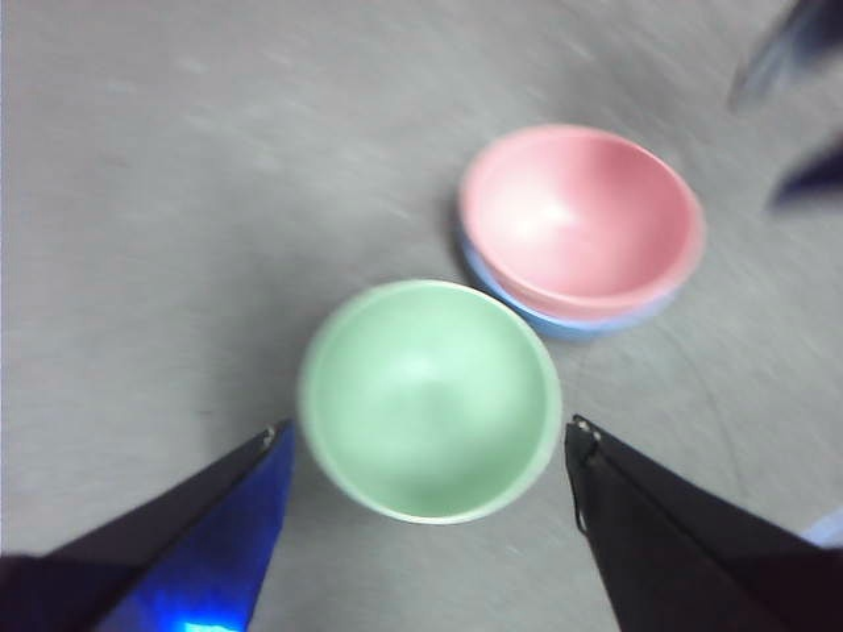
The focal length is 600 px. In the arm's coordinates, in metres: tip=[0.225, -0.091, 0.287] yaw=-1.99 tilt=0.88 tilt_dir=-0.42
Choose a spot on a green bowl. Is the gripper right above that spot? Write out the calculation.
Green bowl: at (431, 400)
Going straight down, the gripper lands at: (432, 586)
Offset right in the image ≈ 0.000 m
Offset up in the image ≈ 0.118 m
Image right, in the arm's axes = (cos(yaw), sin(yaw)) = (cos(-1.99), sin(-1.99)) = (-0.407, -0.913)
Image up, in the arm's axes = (-sin(yaw), cos(yaw)) = (0.913, -0.407)
Move = offset right × image right + offset up × image up = 0.000 × (-0.407, -0.913) + 0.118 × (0.913, -0.407) = (0.108, -0.048) m
Target = tip + move = (0.225, -0.091) + (0.108, -0.048) = (0.333, -0.139) m
Distance to move = √(0.108² + (-0.048)²) = 0.118 m
Lined up (within 0.02 m)? 0.118 ≥ 0.02, so no
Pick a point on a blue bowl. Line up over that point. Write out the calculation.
Blue bowl: at (548, 325)
Going straight down, the gripper lands at: (432, 586)
Offset right in the image ≈ 0.077 m
Offset up in the image ≈ 0.148 m
Image right, in the arm's axes = (cos(yaw), sin(yaw)) = (cos(-1.99), sin(-1.99)) = (-0.407, -0.913)
Image up, in the arm's axes = (-sin(yaw), cos(yaw)) = (0.913, -0.407)
Move = offset right × image right + offset up × image up = 0.077 × (-0.407, -0.913) + 0.148 × (0.913, -0.407) = (0.104, -0.131) m
Target = tip + move = (0.225, -0.091) + (0.104, -0.131) = (0.329, -0.222) m
Distance to move = √(0.104² + (-0.131)²) = 0.167 m
Lined up already (within 0.02 m)? 0.167 ≥ 0.02, so no
